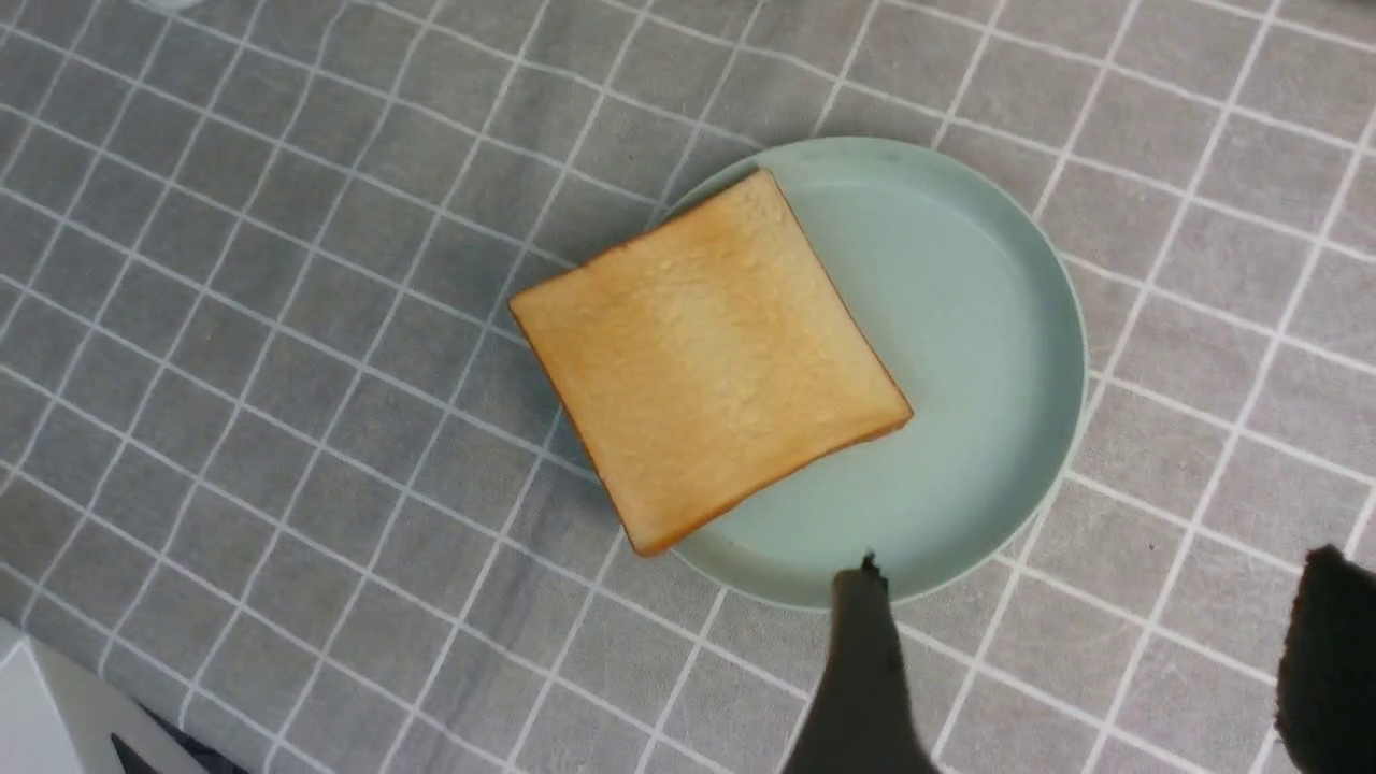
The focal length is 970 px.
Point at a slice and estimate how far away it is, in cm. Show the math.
Pixel: (718, 374)
Edge pixels: (577, 429), (838, 294)
Size in the image = √((838 - 577)² + (429 - 294)²) = 294 px
Real size ≈ 11.0 cm
Depth = focal length · real size / size in the image = 970 · 11.0 / 294 = 36.3 cm
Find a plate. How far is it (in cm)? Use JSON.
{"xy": [933, 251], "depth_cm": 38.9}
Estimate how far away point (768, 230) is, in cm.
37.1
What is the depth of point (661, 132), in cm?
43.3
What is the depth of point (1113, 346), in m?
0.372
